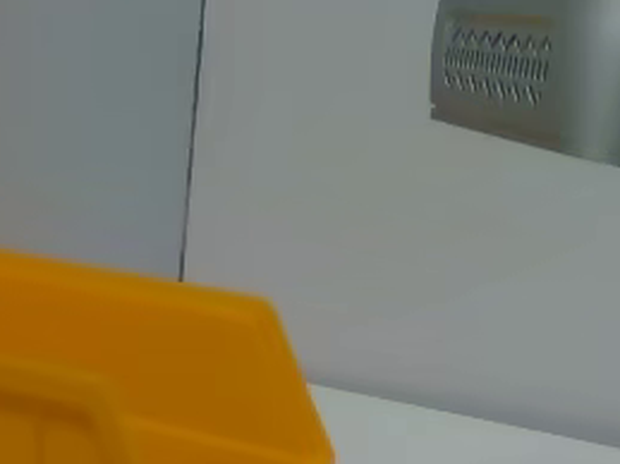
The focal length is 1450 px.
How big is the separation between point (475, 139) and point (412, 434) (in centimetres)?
17.4

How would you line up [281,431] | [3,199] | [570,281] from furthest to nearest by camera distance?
[570,281] > [3,199] > [281,431]

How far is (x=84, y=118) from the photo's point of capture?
2.587 ft

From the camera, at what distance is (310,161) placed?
0.891 metres

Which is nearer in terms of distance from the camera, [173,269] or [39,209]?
[39,209]

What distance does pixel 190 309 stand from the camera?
600 millimetres

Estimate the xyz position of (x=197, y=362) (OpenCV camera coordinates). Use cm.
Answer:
(-4.6, 5.4, 60.2)

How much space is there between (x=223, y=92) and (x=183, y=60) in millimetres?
33

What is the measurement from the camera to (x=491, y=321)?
0.870 m

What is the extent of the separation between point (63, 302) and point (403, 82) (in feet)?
1.036

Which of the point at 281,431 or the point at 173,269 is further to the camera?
the point at 173,269

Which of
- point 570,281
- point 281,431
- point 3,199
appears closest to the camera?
point 281,431

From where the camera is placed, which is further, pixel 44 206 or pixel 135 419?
pixel 44 206

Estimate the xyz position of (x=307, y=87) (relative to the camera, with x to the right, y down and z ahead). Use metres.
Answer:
(-0.001, -0.088, 0.884)

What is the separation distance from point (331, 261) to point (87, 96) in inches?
7.72

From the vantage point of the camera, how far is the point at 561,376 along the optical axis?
33.96 inches

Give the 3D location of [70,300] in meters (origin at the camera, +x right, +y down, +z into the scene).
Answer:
(-0.101, 0.029, 0.618)

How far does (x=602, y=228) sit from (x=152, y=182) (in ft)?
0.873

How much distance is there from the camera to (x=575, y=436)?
86.2 centimetres

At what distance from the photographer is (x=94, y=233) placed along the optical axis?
2.697ft

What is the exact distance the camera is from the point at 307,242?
90.0cm

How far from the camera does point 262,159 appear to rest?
0.901 metres

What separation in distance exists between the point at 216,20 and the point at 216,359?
13.70 inches
